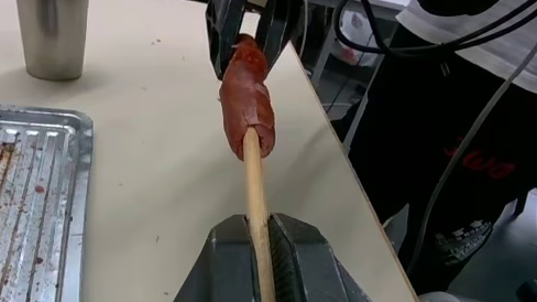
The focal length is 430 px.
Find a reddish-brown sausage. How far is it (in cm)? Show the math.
Pixel: (245, 104)
Endpoints: (220, 100), (267, 94)
Span in the image = √((267 − 220)² + (100 − 94)²) = 47 px
Physical span ≈ 1.8 cm
Distance from the camera = focal length × physical span ÷ span in the image = 430 × 1.8 ÷ 47 = 16.5 cm
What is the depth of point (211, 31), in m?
0.195
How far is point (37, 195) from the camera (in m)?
0.250
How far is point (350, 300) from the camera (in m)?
0.067
